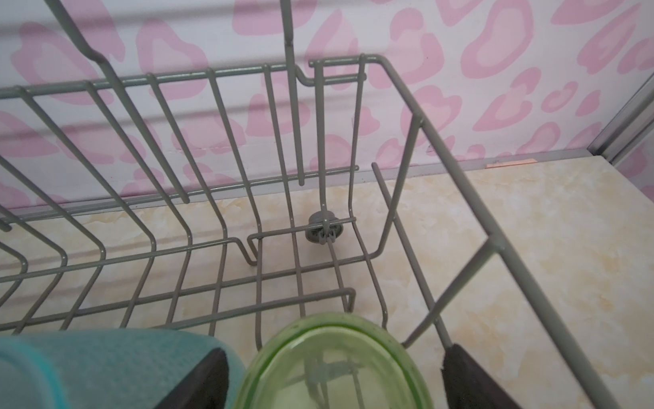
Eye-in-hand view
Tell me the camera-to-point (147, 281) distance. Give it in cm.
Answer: Approximately 23.5 cm.
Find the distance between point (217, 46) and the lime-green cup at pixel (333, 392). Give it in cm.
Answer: They're about 25.6 cm apart.
